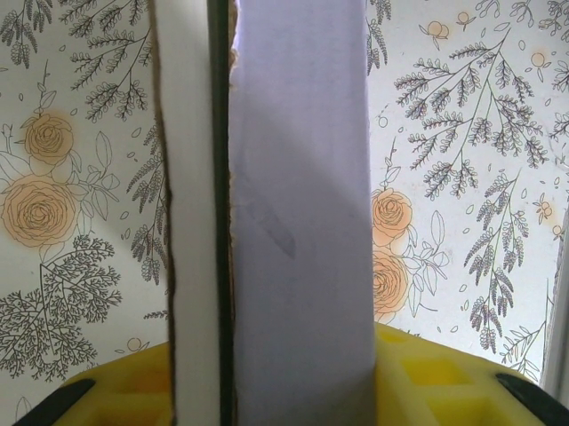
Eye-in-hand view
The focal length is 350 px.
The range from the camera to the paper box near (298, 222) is 6.4 centimetres.
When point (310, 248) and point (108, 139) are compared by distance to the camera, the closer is point (310, 248).
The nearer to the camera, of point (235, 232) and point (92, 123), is point (235, 232).
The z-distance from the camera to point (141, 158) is 19.7 centimetres.
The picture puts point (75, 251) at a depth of 19.1 centimetres.
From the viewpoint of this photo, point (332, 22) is 6.7 centimetres away.
